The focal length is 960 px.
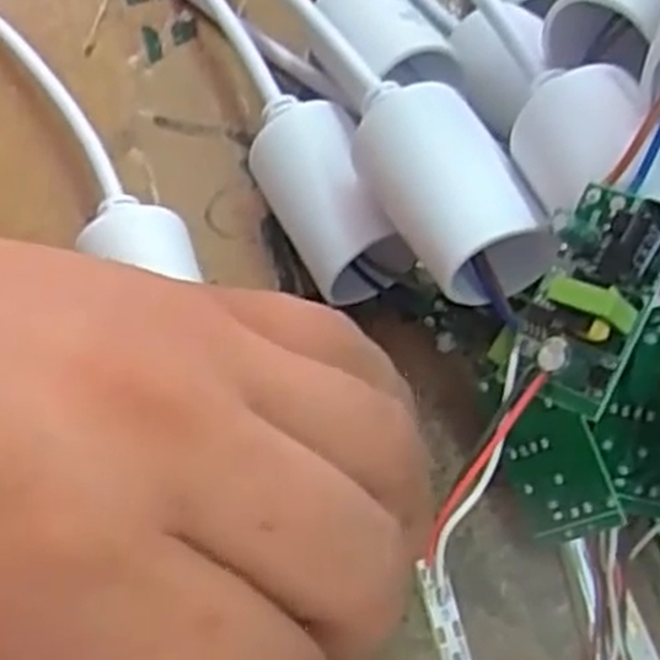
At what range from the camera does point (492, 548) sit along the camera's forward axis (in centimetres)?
21.2

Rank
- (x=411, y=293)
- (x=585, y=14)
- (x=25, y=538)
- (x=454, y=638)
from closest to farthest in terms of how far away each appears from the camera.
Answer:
(x=25, y=538) < (x=454, y=638) < (x=585, y=14) < (x=411, y=293)

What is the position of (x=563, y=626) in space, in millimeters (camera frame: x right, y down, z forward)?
(50, 64, 204)

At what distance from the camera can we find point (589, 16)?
0.197 m

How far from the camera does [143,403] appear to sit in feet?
0.464

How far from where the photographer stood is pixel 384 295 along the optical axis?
0.240 meters

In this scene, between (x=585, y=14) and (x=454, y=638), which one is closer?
(x=454, y=638)

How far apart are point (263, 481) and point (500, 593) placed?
0.273 feet

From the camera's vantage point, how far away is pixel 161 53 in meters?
0.278

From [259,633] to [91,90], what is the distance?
18.1 centimetres

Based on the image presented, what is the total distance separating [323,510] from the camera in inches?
6.06

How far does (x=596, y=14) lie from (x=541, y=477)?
0.314ft

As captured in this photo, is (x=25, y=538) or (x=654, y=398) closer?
(x=25, y=538)

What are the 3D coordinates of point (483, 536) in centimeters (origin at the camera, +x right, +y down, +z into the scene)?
(3.4, 4.6, 21.4)

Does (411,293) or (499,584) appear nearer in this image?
(499,584)

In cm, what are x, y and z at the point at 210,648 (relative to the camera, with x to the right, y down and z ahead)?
(-1.8, 4.7, 14.1)

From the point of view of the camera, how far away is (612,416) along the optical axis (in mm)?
205

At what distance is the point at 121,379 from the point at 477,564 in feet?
0.335

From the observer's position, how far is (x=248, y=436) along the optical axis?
150 millimetres

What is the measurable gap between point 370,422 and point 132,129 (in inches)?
5.35

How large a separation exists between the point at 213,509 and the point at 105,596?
0.78 inches

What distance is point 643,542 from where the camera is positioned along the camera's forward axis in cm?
20.6

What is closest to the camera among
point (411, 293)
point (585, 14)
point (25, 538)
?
point (25, 538)
